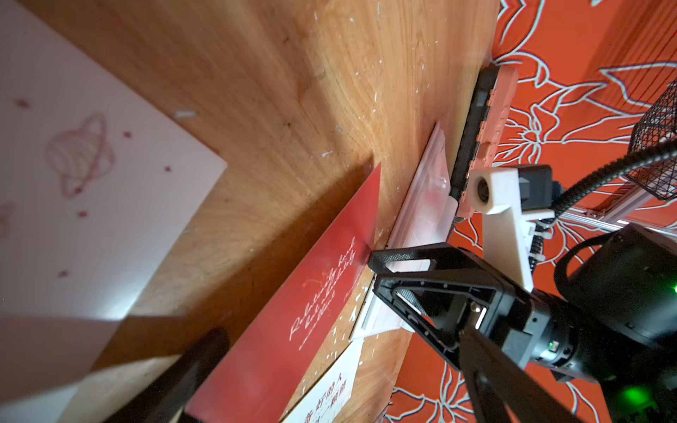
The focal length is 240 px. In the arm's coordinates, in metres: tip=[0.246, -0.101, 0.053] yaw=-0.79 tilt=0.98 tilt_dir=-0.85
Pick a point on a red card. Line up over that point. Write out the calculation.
Red card: pixel (316, 297)
Going straight down, the gripper lands at: (285, 300)
Gap right in the picture ≈ 0.021 m
Gap up in the picture ≈ -0.020 m
Picture right, in the arm's axes = (cos(yaw), sin(yaw)) = (cos(-0.79), sin(-0.79)) = (0.704, -0.710)
Picture up, in the arm's axes = (-sin(yaw), cos(yaw)) = (0.710, 0.704)
Move = gap right · picture right + gap up · picture up = 0.021 · (0.704, -0.710) + (-0.020) · (0.710, 0.704) = (0.001, -0.029) m
New position = tip + move = (0.246, -0.101) + (0.001, -0.029) = (0.247, -0.130) m
Length of the move = √(0.001² + (-0.029)²) = 0.029 m
Already lined up (within 0.02 m)? 0.029 ≥ 0.02, so no
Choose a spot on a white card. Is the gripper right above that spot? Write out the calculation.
White card: pixel (318, 407)
Going straight down, the gripper lands at: (285, 300)
Gap right in the picture ≈ 0.018 m
Gap up in the picture ≈ -0.149 m
Picture right, in the arm's axes = (cos(yaw), sin(yaw)) = (cos(-0.79), sin(-0.79)) = (0.704, -0.710)
Picture up, in the arm's axes = (-sin(yaw), cos(yaw)) = (0.710, 0.704)
Move = gap right · picture right + gap up · picture up = 0.018 · (0.704, -0.710) + (-0.149) · (0.710, 0.704) = (-0.093, -0.118) m
New position = tip + move = (0.246, -0.101) + (-0.093, -0.118) = (0.153, -0.219) m
Length of the move = √((-0.093)² + (-0.118)²) = 0.150 m
Lined up (within 0.02 m)? 0.150 ≥ 0.02, so no
